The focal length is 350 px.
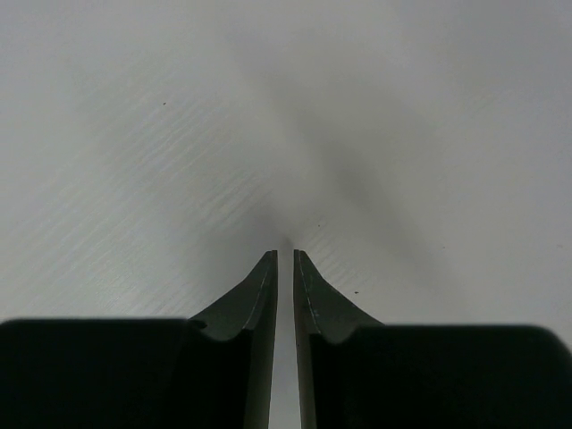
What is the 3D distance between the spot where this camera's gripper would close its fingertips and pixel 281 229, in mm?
20

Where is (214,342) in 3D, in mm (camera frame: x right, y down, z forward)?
(-9, 15, 42)

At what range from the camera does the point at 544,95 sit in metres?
0.184

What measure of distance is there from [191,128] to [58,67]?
0.066m

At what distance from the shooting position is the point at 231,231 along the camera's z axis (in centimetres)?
16.2

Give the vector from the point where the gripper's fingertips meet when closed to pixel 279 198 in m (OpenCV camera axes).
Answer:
(-0.002, -0.027, 0.016)

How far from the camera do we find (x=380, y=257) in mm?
169

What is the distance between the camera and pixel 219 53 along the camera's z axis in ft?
0.548

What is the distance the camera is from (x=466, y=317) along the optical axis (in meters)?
0.172

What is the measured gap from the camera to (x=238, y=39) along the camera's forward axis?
169 mm

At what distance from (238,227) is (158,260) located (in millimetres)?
39

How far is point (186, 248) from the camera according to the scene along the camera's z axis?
0.524 feet

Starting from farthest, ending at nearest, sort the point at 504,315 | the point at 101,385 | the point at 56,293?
1. the point at 504,315
2. the point at 56,293
3. the point at 101,385

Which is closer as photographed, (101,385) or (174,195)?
(101,385)

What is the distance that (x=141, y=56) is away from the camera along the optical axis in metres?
0.163

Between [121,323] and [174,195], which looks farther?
[174,195]

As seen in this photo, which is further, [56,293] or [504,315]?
[504,315]

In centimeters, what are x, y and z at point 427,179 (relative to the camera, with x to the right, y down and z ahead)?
(7.0, -2.0, 17.4)

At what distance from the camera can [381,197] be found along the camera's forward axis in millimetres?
171

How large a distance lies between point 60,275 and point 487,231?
205 millimetres

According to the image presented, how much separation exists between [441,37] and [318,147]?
0.089 meters

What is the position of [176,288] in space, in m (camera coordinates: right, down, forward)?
(-0.050, 0.031, 0.158)

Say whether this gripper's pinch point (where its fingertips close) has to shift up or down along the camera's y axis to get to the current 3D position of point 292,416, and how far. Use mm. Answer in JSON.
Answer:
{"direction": "down", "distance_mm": 74}

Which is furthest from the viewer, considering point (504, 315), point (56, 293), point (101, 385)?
point (504, 315)

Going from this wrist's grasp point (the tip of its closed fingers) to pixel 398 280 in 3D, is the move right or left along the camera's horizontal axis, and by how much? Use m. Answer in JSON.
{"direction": "right", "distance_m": 0.056}

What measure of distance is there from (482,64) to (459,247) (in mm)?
97

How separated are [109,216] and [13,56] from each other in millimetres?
85
